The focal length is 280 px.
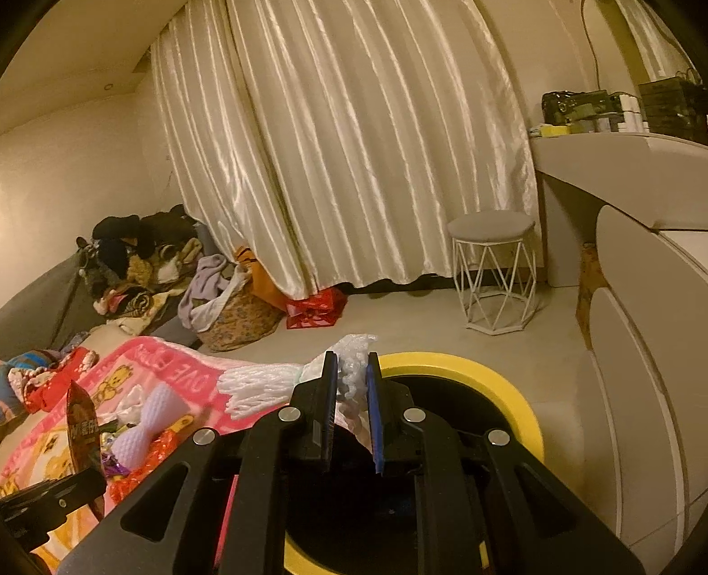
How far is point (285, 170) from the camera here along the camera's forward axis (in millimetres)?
1346

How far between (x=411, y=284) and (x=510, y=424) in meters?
1.331

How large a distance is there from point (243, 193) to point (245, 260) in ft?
1.329

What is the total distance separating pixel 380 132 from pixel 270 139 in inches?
23.26

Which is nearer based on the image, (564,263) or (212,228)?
(564,263)

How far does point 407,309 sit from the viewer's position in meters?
1.413

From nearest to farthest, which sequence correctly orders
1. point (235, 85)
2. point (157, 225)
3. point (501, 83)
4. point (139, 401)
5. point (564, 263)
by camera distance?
point (139, 401) → point (501, 83) → point (564, 263) → point (235, 85) → point (157, 225)

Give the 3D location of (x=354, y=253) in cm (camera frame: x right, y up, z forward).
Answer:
(0.1, 17.9, 146.5)

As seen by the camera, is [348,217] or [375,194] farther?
[348,217]

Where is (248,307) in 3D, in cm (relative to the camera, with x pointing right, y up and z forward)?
(-59.4, -11.3, 148.5)

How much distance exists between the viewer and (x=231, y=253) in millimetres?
1822

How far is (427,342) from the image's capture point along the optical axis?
1144 mm

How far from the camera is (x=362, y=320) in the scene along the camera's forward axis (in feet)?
4.766

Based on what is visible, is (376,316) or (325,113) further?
(376,316)

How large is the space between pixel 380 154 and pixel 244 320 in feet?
3.709

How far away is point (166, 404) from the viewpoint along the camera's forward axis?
0.293 metres

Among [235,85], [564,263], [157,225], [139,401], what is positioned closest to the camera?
[139,401]

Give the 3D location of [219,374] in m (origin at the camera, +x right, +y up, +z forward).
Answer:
(-0.233, -0.150, 0.422)

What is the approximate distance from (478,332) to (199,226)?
6.293 ft

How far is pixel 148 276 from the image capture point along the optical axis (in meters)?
1.434

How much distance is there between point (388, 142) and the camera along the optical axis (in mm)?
1128

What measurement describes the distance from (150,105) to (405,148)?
2405 mm

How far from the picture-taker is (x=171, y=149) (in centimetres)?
154.7
